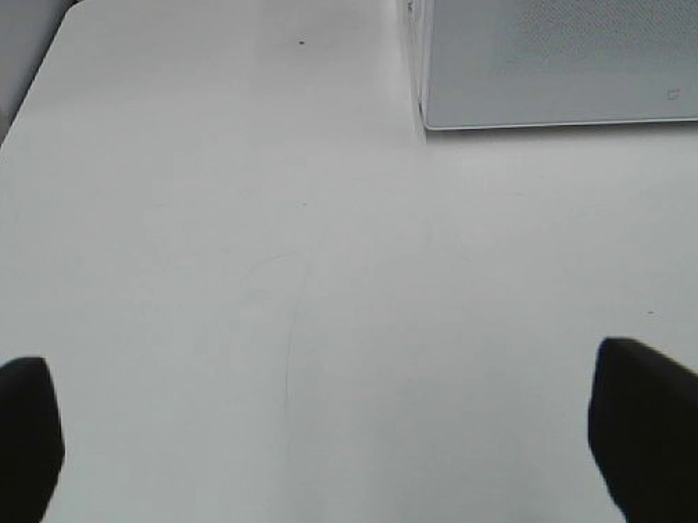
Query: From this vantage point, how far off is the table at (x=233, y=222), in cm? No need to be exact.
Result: 49 cm
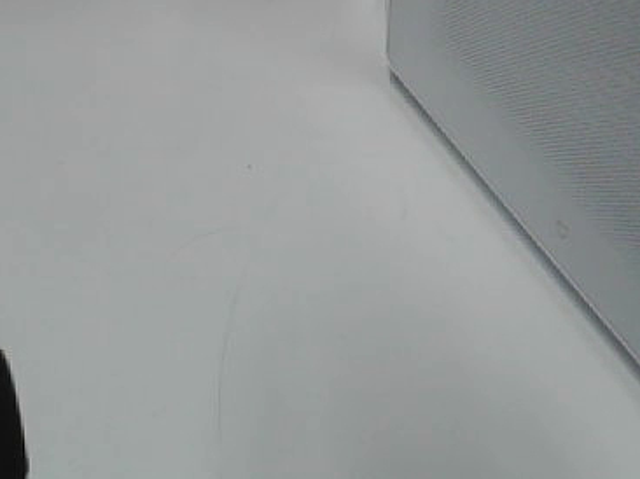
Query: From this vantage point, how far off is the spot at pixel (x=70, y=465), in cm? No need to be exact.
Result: 38 cm
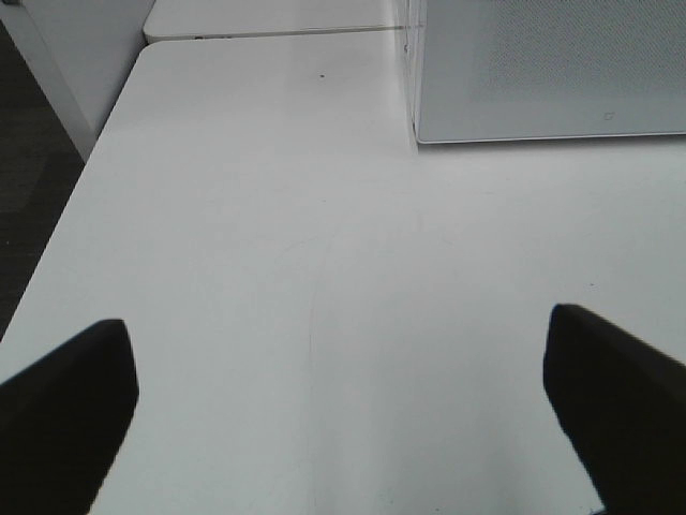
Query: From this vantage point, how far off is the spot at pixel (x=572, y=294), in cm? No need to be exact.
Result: 41 cm
